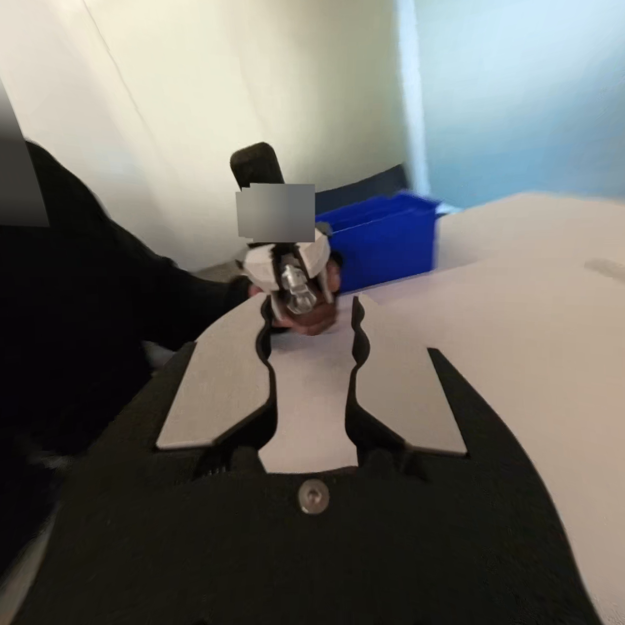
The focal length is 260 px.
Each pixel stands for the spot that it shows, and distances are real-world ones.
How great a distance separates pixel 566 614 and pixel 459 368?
21.3 centimetres

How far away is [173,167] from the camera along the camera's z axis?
48.85 inches

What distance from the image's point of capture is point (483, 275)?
35.3cm

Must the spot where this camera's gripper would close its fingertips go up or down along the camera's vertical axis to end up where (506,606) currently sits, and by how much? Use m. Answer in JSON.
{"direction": "down", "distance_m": 0.052}

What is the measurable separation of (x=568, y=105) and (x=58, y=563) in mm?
820

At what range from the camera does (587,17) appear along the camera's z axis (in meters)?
0.432

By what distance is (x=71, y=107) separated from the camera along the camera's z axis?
3.673 feet

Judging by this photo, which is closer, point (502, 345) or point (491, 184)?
point (502, 345)

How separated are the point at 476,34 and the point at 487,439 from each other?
41.87 inches

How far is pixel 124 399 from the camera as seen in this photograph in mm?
312

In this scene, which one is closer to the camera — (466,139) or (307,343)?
(307,343)

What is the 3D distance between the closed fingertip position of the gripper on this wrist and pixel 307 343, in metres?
0.195

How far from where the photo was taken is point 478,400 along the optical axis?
0.071 metres

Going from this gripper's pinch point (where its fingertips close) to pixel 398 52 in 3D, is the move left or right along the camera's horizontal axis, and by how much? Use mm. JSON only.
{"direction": "right", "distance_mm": 357}

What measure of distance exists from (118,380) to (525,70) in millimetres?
959

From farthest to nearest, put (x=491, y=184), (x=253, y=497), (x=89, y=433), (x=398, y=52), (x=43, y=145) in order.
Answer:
(x=43, y=145), (x=398, y=52), (x=491, y=184), (x=89, y=433), (x=253, y=497)

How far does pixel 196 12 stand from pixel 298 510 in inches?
63.09

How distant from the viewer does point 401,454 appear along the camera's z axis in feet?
0.208

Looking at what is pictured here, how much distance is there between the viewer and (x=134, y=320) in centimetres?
34.9

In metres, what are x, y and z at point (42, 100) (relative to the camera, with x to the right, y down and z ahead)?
(-1.133, -0.892, 1.101)

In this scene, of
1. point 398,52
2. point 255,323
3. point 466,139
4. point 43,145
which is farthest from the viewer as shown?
point 43,145

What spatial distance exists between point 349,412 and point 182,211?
152.7 centimetres

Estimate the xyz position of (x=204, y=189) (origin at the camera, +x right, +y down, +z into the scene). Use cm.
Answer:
(-53.2, -60.8, 129.4)

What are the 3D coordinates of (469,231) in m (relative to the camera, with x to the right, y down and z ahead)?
(0.301, -0.155, 0.503)

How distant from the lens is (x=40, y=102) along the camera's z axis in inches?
43.46

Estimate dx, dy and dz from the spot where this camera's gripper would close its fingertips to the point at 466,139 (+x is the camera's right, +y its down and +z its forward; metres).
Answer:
(0.497, -0.547, 0.704)

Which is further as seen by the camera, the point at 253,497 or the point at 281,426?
the point at 281,426
